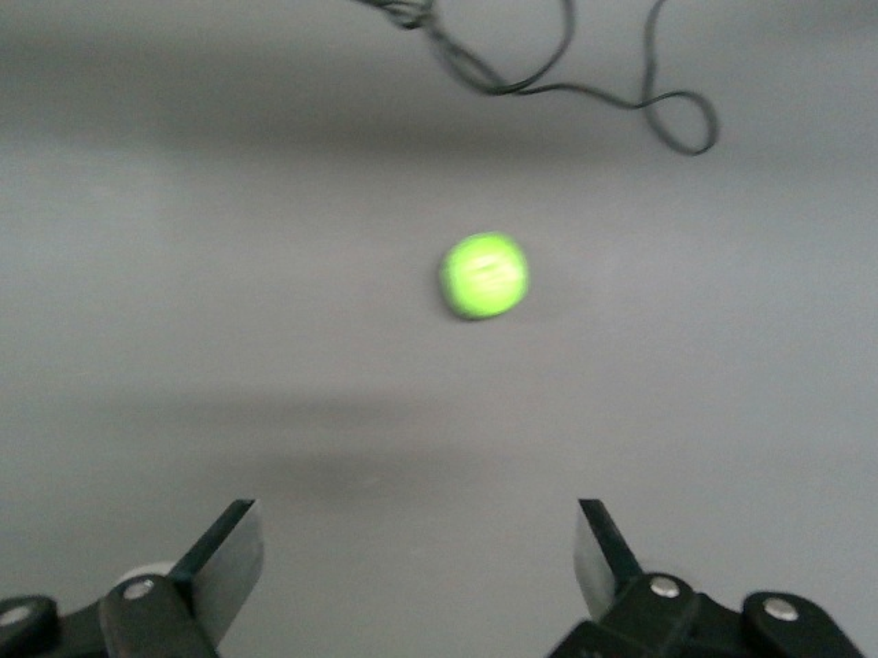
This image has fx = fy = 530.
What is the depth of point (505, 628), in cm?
54.8
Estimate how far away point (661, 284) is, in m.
0.512
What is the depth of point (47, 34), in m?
0.470
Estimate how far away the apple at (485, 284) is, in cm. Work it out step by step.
Real span ≈ 7.0 cm
Opposite edges: (477, 235), (491, 317)
Apparent span = √((491 - 477)² + (317 - 235)²) = 83 px
Depth = focal length · real span / apparent span = 530 · 7.0 / 83 = 44.7 cm
